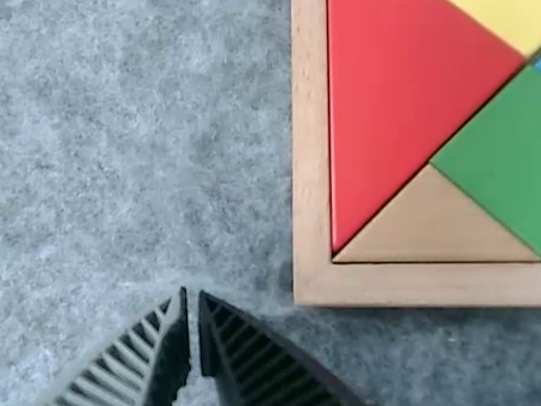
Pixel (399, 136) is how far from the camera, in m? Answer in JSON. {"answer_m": 0.141}
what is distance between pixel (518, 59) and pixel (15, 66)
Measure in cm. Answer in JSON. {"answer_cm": 14.8}
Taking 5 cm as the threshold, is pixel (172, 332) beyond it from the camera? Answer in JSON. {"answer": true}
